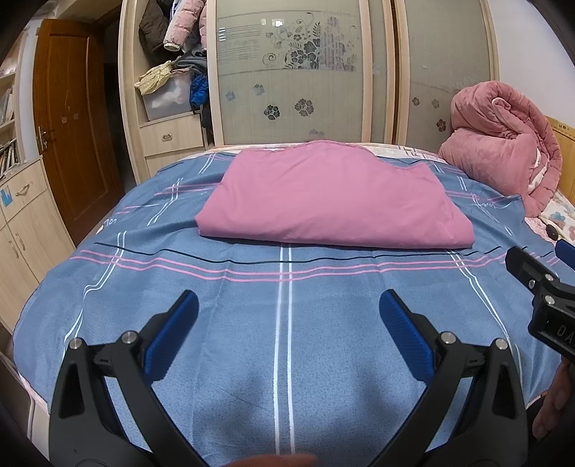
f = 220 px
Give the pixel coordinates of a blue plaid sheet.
x=288, y=323
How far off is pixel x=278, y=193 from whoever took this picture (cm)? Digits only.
38.8
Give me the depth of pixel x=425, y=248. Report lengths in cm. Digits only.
34.5
